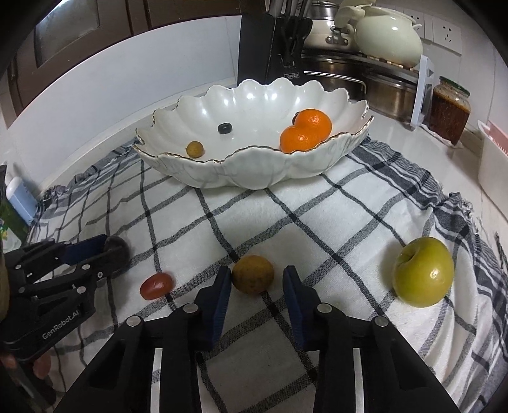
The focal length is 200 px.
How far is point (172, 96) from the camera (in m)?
0.362
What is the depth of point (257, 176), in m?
0.141
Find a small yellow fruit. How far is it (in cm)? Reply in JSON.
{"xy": [194, 149], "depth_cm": 22.4}
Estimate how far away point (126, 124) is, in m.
0.325
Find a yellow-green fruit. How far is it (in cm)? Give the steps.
Pixel: (253, 273)
Endpoints: (253, 255), (253, 294)
Size in pixels = 294 - 255 = 39 px
Physical size ≈ 2.5 cm
Depth = focal length * physical size / size in pixels = 200 * 2.5 / 39 = 12.8 cm
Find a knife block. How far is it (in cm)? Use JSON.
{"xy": [269, 55], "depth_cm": 26.6}
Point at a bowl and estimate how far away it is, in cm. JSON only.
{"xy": [246, 157], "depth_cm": 11.5}
